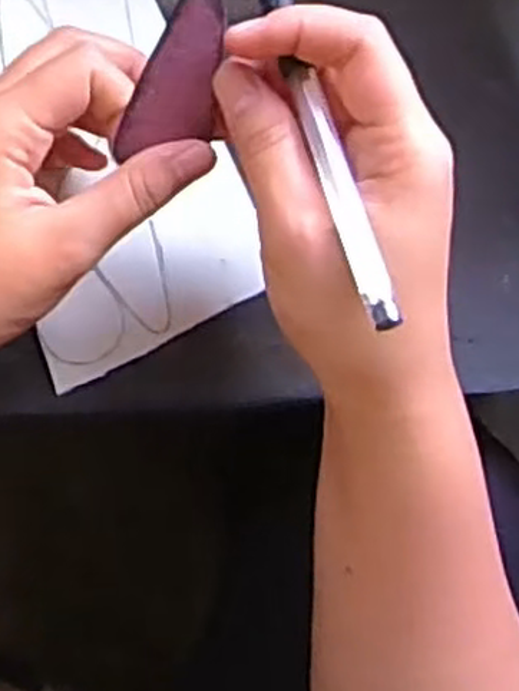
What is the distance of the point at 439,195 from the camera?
0.294 m

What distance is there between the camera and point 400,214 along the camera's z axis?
0.286 meters

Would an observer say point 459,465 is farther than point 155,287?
No

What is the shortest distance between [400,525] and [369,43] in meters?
0.153

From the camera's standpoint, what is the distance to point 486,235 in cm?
41.6

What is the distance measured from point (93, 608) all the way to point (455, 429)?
54.0 centimetres

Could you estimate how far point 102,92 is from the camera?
30.3cm

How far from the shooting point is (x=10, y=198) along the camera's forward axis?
29.7 cm

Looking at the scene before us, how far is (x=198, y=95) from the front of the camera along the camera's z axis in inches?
11.90

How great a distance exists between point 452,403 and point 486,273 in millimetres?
109

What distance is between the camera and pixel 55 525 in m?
0.790

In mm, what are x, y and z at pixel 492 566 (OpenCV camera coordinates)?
(82, 79, 347)

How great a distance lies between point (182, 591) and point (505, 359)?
457mm

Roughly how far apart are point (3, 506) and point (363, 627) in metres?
0.518

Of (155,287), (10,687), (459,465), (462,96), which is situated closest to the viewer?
(459,465)

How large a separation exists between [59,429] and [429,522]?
52.0cm

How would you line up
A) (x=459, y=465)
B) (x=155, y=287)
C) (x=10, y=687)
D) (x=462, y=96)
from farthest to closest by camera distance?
(x=10, y=687)
(x=462, y=96)
(x=155, y=287)
(x=459, y=465)

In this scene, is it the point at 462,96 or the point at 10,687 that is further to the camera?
the point at 10,687

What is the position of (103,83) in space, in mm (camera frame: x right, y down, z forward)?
(-49, -83, 302)

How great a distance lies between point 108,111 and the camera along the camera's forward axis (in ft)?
1.010

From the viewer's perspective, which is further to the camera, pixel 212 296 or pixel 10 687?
pixel 10 687

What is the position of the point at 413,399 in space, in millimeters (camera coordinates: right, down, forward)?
(48, 17, 303)

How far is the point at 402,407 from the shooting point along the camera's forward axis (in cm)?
30.1
